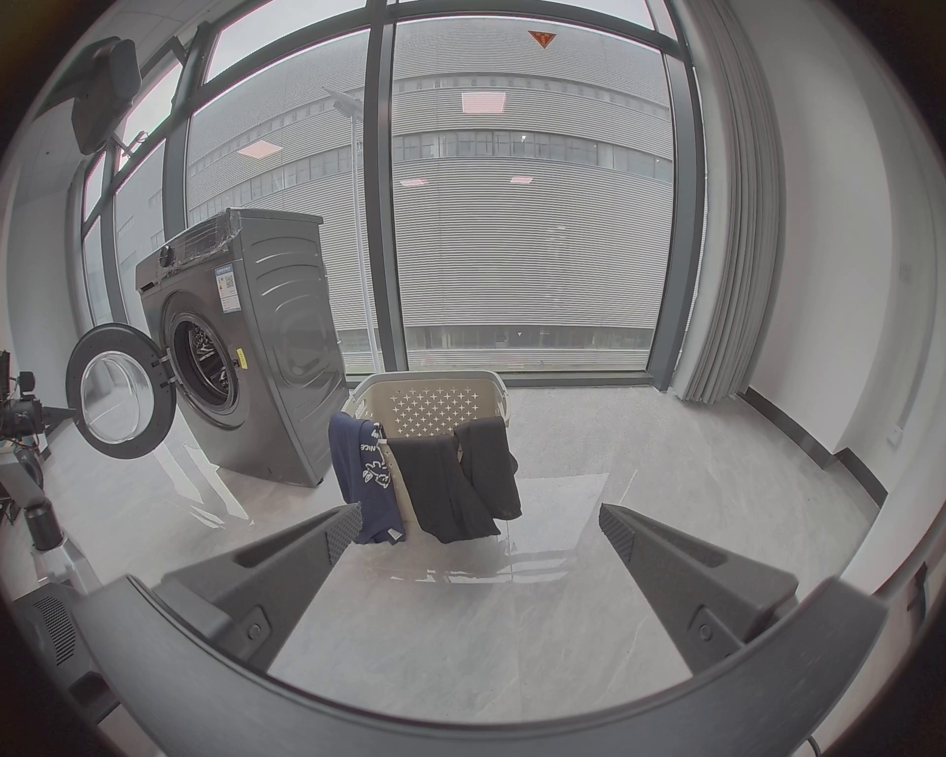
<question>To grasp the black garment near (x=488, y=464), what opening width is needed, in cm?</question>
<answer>10.4 cm</answer>
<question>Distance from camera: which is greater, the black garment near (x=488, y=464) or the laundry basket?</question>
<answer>the laundry basket</answer>
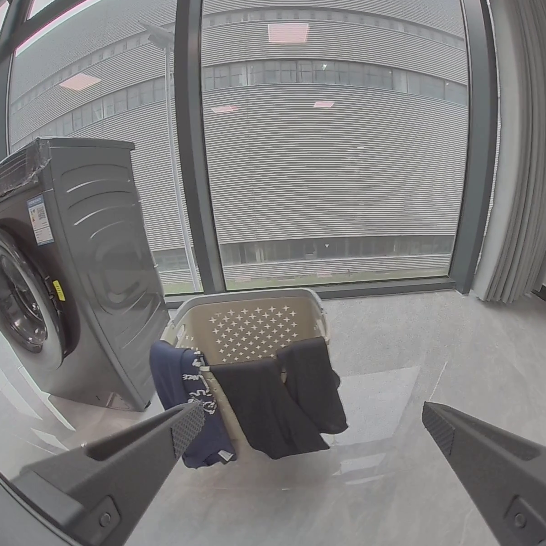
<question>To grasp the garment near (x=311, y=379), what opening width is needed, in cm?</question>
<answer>10.4 cm</answer>
